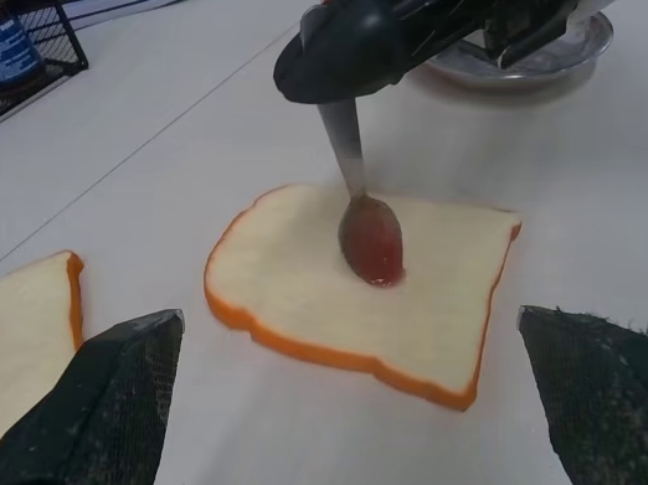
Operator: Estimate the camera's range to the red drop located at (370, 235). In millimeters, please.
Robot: 225
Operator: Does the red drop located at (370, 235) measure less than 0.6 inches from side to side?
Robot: No.
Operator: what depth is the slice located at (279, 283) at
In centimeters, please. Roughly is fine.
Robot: 24
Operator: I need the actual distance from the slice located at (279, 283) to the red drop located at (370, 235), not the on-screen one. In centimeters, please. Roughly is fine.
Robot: 5
